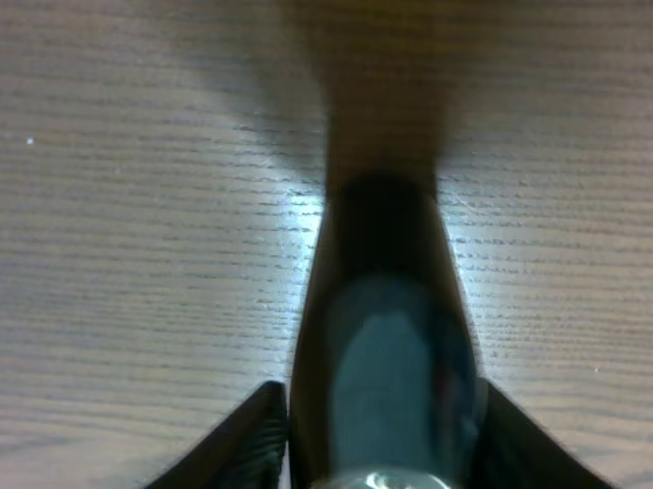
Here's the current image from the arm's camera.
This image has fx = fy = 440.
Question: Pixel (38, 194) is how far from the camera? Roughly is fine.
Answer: 0.13 m.

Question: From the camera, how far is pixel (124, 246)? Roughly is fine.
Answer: 0.14 m.

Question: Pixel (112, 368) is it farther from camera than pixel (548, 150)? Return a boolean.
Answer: True

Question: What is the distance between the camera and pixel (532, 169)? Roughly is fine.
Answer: 0.12 m.

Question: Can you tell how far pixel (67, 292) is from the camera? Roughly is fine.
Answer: 0.15 m.

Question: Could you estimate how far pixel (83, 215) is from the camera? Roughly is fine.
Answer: 0.13 m.

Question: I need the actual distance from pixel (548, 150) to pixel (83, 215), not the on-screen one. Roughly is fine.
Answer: 0.13 m.

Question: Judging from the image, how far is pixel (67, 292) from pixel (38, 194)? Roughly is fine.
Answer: 0.03 m.

